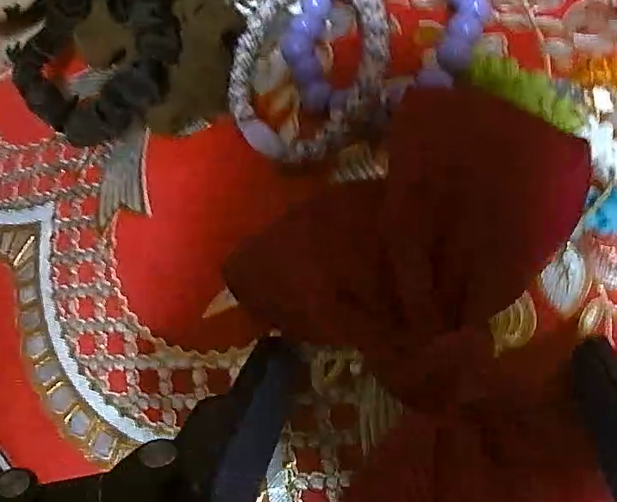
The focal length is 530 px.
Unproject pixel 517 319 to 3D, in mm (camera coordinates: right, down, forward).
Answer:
(50, 17, 120)

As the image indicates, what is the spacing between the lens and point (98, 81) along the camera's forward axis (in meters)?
0.169

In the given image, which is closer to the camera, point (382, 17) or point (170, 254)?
point (382, 17)

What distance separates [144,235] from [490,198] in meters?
0.096

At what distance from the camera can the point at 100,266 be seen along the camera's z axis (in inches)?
5.91

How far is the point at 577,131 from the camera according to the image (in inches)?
4.44

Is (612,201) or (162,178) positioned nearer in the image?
(612,201)

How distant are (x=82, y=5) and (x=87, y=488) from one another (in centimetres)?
13.5

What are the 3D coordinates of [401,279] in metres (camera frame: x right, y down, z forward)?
(0.020, 0.006, 0.111)

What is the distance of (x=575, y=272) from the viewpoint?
11.9cm

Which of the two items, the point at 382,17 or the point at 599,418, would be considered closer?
the point at 599,418

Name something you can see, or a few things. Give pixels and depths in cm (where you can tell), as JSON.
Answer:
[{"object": "black scrunchie", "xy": [100, 58], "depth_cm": 14.1}, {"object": "dark red bow", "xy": [445, 256], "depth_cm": 11.0}, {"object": "purple bead bracelet", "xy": [409, 5]}]

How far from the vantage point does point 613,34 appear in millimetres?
133

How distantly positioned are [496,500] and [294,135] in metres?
0.107

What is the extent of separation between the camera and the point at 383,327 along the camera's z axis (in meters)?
0.114

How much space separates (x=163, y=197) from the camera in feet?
0.495

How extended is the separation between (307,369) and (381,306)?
1.10 inches

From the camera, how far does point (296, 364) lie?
126 millimetres
